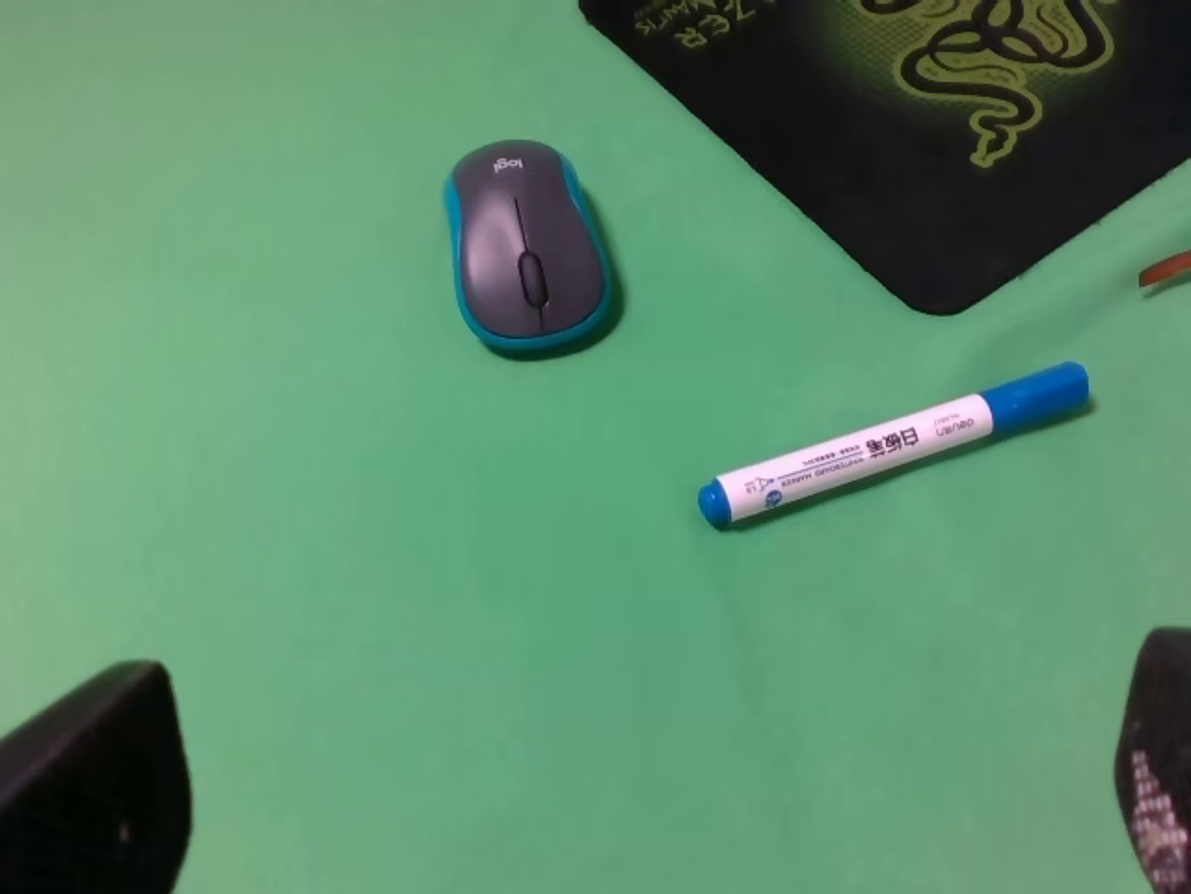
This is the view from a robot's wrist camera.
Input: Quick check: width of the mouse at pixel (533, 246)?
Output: 5.8 centimetres
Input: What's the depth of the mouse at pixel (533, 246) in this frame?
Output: 43.3 centimetres
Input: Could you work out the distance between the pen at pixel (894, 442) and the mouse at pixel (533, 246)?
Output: 15.3 centimetres
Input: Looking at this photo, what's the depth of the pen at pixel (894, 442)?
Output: 39.6 centimetres
